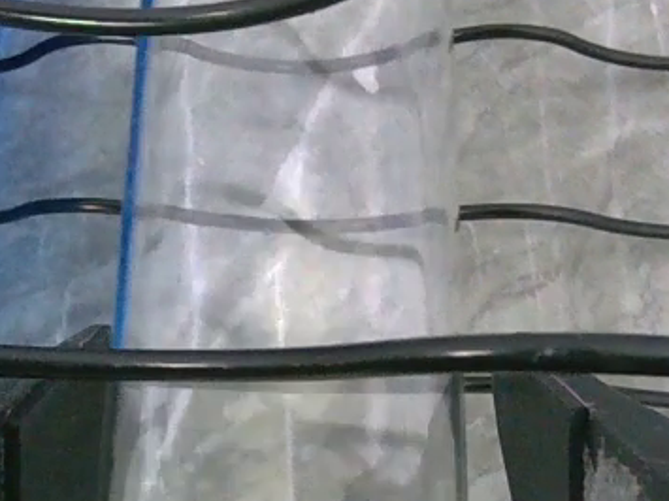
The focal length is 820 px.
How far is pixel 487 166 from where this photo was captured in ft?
0.638

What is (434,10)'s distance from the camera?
0.579ft

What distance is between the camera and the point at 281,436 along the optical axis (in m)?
0.144

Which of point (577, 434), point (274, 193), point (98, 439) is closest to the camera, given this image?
point (577, 434)

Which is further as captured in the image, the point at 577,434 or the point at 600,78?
the point at 600,78

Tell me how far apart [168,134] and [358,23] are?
0.045 meters

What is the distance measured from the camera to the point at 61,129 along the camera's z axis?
20.7 centimetres

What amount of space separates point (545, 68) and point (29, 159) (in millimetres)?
130

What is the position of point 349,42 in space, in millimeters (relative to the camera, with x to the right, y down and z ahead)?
(3, -42, 166)

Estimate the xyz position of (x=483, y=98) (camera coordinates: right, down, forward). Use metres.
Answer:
(0.036, -0.037, 0.198)

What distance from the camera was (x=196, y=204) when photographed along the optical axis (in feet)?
0.531

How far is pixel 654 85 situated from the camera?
0.195m

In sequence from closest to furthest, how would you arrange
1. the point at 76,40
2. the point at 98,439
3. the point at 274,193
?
the point at 98,439 → the point at 274,193 → the point at 76,40

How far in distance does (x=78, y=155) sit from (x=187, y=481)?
9.7 cm

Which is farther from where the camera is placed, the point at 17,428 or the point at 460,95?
the point at 460,95

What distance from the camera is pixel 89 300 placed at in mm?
197

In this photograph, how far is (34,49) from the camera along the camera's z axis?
0.212 m

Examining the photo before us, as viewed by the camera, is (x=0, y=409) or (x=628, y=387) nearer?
(x=0, y=409)

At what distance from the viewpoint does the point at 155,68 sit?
6.69 inches

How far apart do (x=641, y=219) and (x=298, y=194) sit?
8.2cm

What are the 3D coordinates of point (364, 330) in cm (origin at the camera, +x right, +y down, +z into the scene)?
(0.6, 1.6, 15.9)

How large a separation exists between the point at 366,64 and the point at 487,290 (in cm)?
5.9

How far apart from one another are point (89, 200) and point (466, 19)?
10.4cm
